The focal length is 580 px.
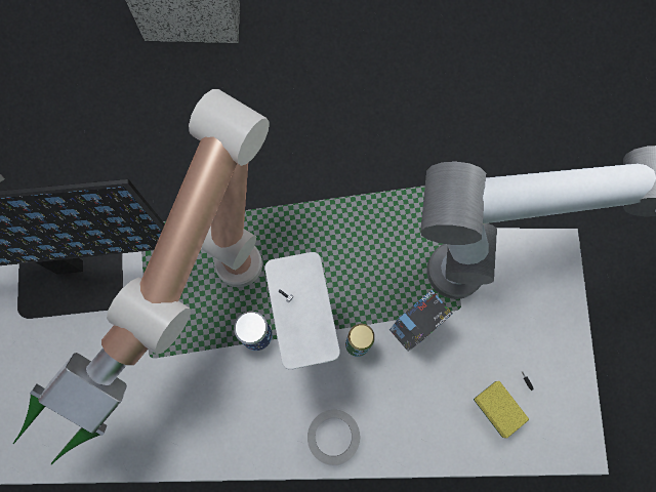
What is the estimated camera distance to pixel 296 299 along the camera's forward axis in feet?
3.199

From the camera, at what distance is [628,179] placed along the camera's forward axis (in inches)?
40.16

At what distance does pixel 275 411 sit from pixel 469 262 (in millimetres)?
512

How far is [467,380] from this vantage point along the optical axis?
124.6cm

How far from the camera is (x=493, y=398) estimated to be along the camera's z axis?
47.53 inches

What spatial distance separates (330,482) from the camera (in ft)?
6.443

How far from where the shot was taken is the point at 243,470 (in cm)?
119.1

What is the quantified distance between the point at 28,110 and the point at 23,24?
0.405m

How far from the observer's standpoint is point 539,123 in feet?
7.739

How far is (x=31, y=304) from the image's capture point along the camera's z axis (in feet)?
4.173

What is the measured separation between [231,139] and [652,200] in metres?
0.773

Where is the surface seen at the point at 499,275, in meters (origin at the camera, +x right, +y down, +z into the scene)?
(0.394, 0.067, 1.313)

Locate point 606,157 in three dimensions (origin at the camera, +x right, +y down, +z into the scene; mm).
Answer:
(1137, -362, 2320)

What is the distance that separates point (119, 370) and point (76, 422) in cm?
9.3

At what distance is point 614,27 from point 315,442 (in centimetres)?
228.9

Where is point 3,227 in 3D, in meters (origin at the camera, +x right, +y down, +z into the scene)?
(-0.526, -0.031, 0.964)

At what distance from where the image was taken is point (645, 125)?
236.4 cm

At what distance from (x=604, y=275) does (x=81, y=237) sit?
1.880 m
